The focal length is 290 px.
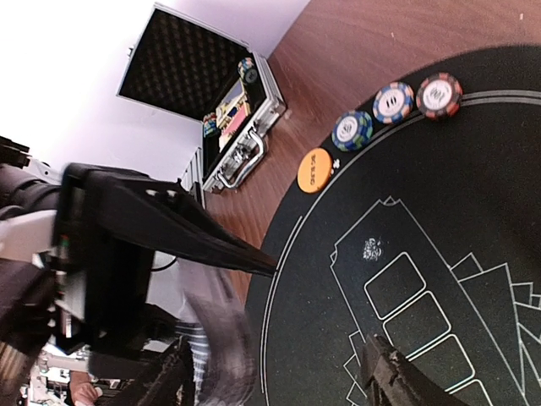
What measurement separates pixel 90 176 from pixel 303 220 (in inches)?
8.79

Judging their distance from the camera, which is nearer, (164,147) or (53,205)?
(53,205)

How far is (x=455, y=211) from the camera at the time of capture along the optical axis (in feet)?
0.56

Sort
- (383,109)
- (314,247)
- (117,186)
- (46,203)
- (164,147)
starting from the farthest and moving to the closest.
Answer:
(164,147) > (314,247) > (383,109) > (46,203) > (117,186)

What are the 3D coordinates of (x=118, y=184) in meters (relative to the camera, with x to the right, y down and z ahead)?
(-0.062, -0.006, 0.102)

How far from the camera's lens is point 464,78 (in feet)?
0.59

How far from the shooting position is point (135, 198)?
104mm

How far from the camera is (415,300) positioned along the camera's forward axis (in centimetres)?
17.6

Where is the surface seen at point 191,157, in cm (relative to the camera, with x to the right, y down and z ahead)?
(-21.1, -10.9, 70.4)

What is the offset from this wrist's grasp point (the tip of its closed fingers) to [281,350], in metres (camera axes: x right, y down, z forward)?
(0.006, 0.098, 0.174)

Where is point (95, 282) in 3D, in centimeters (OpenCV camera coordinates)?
(-8.1, 3.7, 10.9)

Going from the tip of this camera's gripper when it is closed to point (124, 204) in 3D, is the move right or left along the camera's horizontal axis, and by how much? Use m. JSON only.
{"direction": "left", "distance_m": 0.061}

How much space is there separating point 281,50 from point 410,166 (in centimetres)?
37.3

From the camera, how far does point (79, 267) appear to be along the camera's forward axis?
103 millimetres

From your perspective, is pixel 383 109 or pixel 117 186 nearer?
pixel 117 186

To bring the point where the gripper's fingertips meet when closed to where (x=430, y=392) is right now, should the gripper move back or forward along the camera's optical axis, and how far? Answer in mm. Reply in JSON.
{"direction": "back", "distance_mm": 39}

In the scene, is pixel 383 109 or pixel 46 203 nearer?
pixel 46 203

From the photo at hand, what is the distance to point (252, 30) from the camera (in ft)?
1.64

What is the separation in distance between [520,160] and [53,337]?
0.959ft

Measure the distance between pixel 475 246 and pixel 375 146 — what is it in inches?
4.98

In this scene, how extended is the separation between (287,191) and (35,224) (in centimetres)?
26.3

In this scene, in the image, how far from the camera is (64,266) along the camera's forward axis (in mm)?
104

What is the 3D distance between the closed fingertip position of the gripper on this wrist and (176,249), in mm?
56

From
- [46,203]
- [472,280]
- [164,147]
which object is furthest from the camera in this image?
[164,147]

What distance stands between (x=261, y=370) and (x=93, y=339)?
219 millimetres

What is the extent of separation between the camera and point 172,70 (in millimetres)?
504

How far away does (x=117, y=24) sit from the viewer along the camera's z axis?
42.8cm
